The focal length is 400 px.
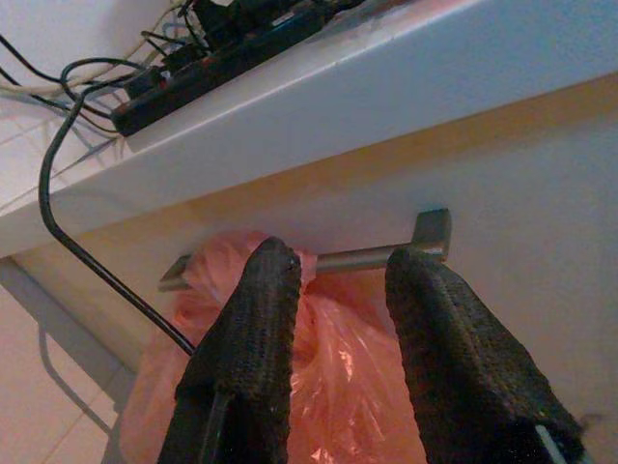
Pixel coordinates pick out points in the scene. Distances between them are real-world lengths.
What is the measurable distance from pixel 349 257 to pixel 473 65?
0.108 m

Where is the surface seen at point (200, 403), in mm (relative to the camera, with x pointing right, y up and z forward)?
(-17, -25, 60)

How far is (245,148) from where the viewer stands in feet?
0.634

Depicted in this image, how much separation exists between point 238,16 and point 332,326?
398 mm

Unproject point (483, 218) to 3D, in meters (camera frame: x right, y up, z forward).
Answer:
(0.079, 0.008, 0.182)

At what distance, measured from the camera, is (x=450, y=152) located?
16.2cm

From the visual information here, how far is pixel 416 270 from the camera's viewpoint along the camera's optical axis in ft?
0.280

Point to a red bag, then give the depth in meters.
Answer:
(338, 387), 0.197 meters

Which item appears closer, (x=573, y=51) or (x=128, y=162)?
(x=573, y=51)

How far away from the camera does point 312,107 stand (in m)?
0.167

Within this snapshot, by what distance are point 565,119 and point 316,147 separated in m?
0.097

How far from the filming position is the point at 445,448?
0.213 ft

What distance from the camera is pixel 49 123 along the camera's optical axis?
52.5cm

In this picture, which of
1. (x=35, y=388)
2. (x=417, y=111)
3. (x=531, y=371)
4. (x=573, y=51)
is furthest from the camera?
(x=35, y=388)

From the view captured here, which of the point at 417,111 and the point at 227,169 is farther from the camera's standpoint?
the point at 227,169

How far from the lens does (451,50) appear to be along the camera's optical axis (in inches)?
5.25

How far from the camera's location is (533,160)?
0.154 m

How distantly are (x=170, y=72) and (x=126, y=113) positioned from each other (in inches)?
2.80
